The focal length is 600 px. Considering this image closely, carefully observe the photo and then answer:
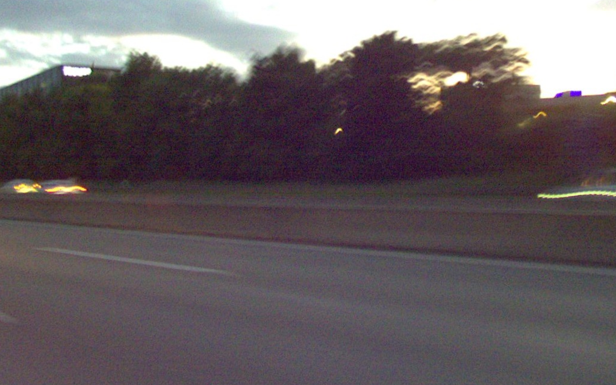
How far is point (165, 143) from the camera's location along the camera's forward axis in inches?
2485

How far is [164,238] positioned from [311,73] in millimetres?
36809

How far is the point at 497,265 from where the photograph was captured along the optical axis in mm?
9934

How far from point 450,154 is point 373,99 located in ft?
27.7

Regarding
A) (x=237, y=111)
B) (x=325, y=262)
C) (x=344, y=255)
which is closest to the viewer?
(x=325, y=262)

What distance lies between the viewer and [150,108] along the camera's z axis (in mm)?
62139

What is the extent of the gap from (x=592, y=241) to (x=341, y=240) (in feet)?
17.1

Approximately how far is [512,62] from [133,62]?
44.7 metres

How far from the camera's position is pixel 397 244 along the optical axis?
12273mm

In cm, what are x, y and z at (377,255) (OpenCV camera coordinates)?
(135, 119, 1165)

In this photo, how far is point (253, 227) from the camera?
15.2 meters

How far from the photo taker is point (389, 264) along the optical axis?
10375 millimetres

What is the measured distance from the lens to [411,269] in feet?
32.0

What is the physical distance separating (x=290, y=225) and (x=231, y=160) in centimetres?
4010

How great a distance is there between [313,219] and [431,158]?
28467 millimetres

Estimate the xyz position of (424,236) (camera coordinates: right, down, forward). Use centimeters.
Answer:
(232, 86, 1198)

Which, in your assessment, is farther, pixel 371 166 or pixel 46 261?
pixel 371 166

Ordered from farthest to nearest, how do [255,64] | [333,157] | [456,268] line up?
[255,64] → [333,157] → [456,268]

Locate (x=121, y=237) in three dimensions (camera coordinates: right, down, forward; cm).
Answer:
(-519, 121, 1690)

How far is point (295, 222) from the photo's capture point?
562 inches

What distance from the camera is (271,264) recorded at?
10788mm

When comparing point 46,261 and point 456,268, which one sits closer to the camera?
point 456,268

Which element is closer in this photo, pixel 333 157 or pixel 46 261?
pixel 46 261
